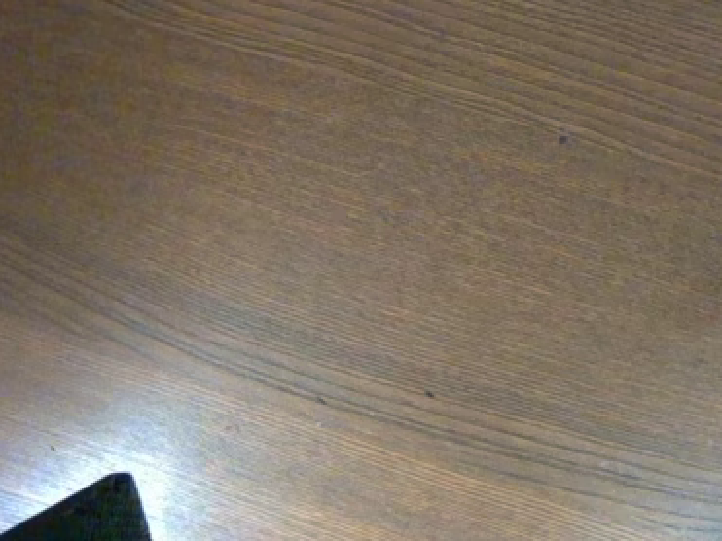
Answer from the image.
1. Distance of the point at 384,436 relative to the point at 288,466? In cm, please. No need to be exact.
6 cm.
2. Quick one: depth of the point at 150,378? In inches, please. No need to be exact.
14 in.
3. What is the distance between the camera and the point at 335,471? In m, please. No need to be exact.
0.34 m.
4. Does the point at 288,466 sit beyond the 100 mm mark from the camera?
Yes.
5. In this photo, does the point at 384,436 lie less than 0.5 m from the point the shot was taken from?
Yes.
